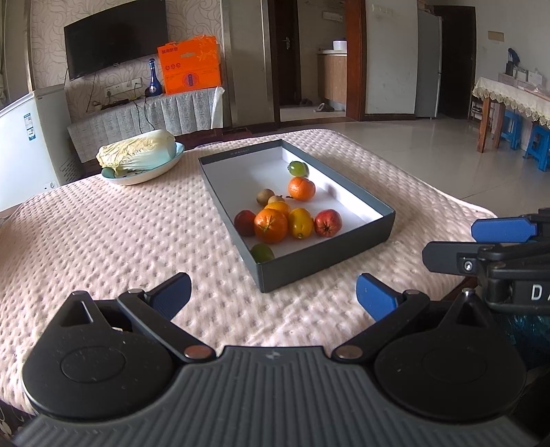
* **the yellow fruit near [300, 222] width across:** 2.9cm
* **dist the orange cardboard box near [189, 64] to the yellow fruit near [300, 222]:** 165.6cm
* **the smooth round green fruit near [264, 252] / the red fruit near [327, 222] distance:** 8.1cm
